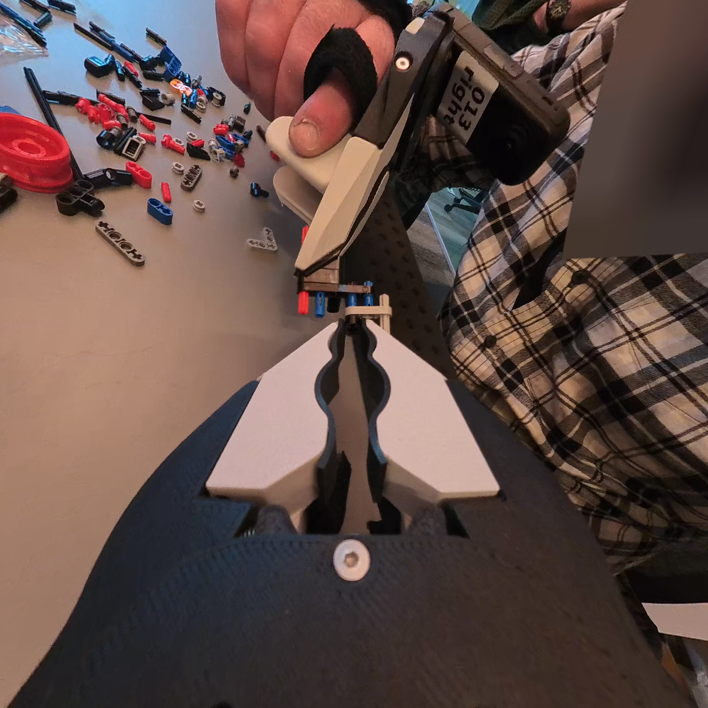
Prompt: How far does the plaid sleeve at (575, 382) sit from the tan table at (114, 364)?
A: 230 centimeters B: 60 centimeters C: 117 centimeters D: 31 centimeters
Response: D

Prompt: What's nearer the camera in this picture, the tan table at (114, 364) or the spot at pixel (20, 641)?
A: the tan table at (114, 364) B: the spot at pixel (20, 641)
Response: B

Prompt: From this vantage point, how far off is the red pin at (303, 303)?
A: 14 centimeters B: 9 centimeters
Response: A

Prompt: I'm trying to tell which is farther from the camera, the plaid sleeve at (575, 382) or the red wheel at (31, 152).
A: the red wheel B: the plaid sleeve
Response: B

